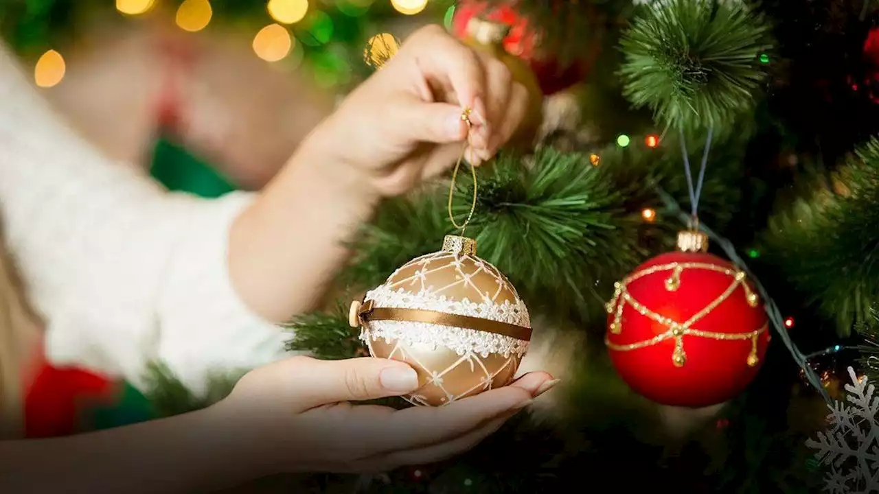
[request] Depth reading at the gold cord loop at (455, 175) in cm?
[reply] approx. 54.5 cm
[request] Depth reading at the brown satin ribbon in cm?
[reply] approx. 47.4 cm
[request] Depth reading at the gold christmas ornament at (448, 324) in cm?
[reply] approx. 47.4 cm
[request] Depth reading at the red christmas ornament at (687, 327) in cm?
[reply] approx. 51.6 cm
